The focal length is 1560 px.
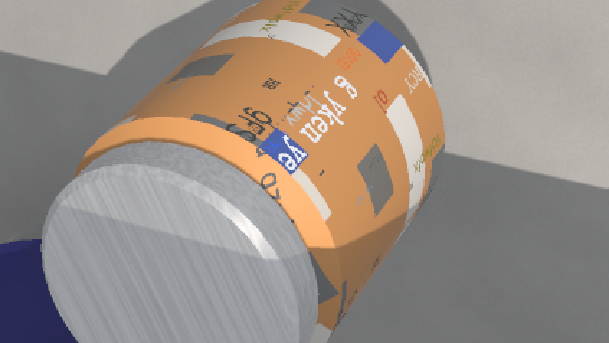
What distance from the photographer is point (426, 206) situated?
49.1 cm

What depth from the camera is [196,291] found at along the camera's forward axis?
35.8 centimetres

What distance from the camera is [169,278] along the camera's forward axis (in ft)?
1.18

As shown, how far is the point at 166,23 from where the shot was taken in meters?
0.49

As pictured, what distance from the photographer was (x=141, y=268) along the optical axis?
362 mm
